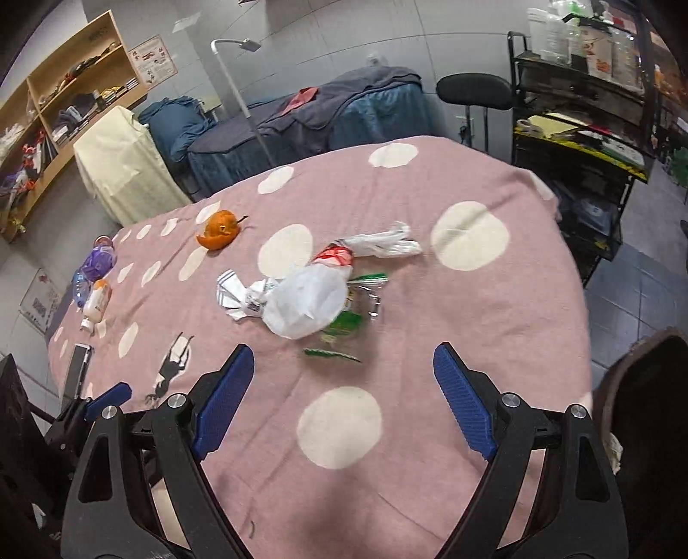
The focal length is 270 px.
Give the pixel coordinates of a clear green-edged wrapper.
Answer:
[348,320]

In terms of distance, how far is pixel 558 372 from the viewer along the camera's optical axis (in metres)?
0.119

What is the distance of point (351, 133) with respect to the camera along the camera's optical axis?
715 mm

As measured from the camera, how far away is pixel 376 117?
0.724 metres

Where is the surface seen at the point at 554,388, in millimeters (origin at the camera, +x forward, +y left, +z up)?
(115, -129, -68)

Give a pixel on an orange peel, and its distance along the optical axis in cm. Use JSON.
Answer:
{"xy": [219, 229], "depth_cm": 33.7}

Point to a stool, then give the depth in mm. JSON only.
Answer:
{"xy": [473, 92], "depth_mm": 678}

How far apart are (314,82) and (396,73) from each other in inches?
30.73

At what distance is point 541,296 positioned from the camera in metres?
0.154

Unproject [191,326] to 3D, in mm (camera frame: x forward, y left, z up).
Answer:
(266, 178, -56)

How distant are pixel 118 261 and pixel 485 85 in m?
1.350

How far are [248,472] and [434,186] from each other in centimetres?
30.7

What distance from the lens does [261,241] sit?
313 millimetres

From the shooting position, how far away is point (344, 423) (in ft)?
0.585

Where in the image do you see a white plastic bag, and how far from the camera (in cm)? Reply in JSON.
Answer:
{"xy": [308, 301], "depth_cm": 17.8}

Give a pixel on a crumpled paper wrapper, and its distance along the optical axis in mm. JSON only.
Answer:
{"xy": [241, 295], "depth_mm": 254}

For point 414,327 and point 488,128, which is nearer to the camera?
point 414,327

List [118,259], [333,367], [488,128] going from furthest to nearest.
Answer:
[488,128] → [118,259] → [333,367]

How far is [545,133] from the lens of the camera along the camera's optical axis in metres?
0.347

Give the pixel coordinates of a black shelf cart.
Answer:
(580, 128)

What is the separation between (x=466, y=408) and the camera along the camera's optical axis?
77mm

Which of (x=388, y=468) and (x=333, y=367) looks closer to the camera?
(x=388, y=468)

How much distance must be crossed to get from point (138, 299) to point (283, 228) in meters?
0.360
